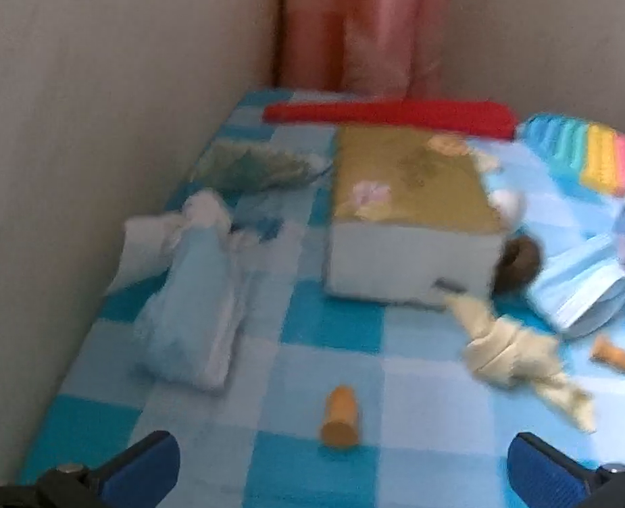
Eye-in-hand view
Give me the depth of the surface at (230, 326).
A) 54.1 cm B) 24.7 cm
B) 24.7 cm
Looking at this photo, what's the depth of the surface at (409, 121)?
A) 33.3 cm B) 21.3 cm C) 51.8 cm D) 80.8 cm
C) 51.8 cm
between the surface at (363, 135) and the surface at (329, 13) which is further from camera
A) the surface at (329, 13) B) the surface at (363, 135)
A) the surface at (329, 13)
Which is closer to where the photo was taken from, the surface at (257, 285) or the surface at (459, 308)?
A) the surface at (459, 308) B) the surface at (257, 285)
A) the surface at (459, 308)
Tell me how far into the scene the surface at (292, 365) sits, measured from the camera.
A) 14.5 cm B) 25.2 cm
B) 25.2 cm
